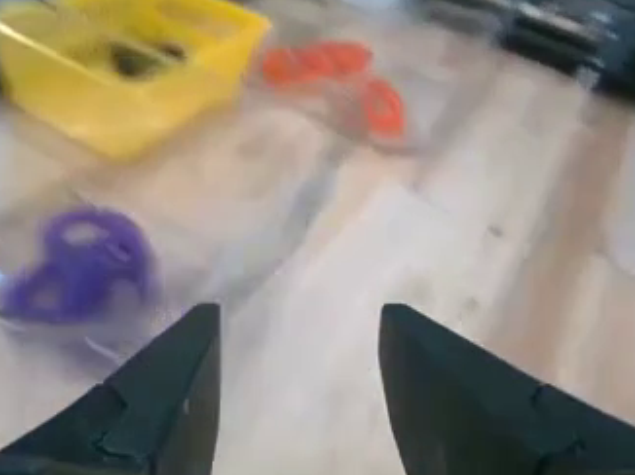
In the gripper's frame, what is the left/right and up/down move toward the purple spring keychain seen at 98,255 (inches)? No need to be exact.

The in-plane displacement from the gripper axis to the purple spring keychain seen at 98,255 amounts to 3 in left and 2 in down.

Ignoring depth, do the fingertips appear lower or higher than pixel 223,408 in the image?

In the image, the fingertips appear higher than pixel 223,408.

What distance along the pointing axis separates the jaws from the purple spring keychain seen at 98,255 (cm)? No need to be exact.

17 cm from the fingertips.

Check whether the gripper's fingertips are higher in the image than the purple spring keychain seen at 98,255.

No.

